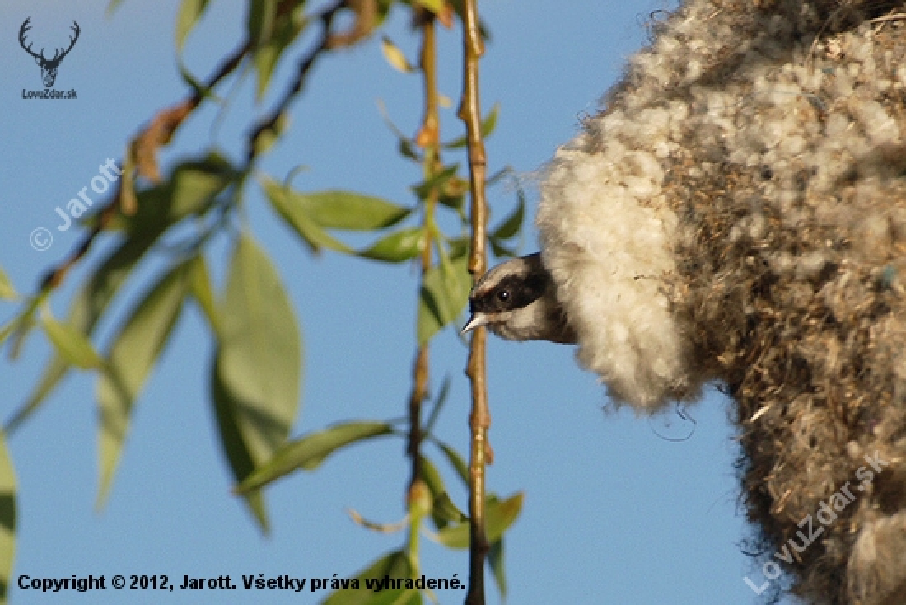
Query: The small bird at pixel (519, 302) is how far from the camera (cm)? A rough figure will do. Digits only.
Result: 41
